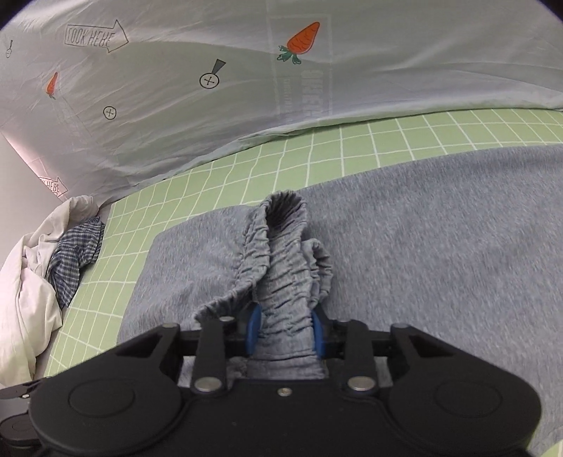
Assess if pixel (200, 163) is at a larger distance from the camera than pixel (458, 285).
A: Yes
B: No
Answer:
A
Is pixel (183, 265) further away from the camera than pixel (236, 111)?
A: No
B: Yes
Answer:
A
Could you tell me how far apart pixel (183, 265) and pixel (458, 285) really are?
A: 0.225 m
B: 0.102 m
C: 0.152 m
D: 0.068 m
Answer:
A
